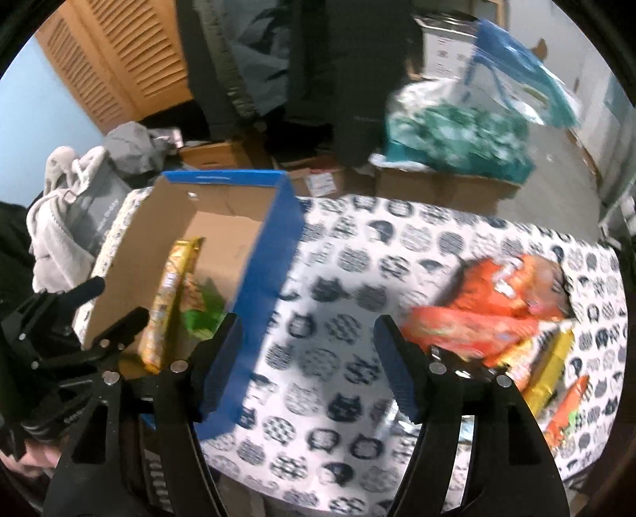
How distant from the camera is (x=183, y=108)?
27.97 inches

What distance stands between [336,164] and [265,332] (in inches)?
23.79

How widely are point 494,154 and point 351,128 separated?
269 mm

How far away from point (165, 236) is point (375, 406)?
0.39 meters

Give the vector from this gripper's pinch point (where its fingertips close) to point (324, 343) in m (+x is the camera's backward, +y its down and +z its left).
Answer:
(-0.131, 0.059, -0.017)

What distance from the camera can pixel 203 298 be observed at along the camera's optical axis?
11.05 inches

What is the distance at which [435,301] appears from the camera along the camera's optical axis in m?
0.27

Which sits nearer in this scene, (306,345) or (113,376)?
(113,376)

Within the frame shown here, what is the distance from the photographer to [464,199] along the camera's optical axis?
1.532 ft

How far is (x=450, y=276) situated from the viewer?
0.908 feet

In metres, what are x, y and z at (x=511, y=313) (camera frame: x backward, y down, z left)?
(-0.172, 0.054, -0.197)

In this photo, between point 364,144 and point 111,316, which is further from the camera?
point 364,144

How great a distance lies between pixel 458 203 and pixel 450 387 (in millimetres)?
547

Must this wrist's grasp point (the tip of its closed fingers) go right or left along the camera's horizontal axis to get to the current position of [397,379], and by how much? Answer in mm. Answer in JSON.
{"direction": "right", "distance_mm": 32}

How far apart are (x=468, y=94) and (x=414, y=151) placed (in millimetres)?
239

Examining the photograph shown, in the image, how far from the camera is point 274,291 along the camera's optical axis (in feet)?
0.94

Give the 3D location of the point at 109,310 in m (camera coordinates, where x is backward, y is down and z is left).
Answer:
(-0.266, 0.077, 0.290)

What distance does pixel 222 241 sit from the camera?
0.37 metres

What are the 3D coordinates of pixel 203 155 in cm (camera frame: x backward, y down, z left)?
(-83.1, -39.5, 40.3)

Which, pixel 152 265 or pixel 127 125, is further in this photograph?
pixel 127 125

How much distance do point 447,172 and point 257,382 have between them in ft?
1.59

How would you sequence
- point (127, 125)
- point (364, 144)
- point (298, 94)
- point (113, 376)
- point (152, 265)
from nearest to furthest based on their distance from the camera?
point (113, 376) → point (152, 265) → point (364, 144) → point (298, 94) → point (127, 125)

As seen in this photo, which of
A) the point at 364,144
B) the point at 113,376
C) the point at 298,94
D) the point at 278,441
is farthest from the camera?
the point at 298,94

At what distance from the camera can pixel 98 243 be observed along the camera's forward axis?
0.46 meters

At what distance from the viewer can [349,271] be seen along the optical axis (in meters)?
0.29

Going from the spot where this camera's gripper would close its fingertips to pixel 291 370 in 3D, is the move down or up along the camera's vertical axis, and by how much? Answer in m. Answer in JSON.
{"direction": "down", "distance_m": 0.091}

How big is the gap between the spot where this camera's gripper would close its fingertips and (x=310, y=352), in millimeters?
148
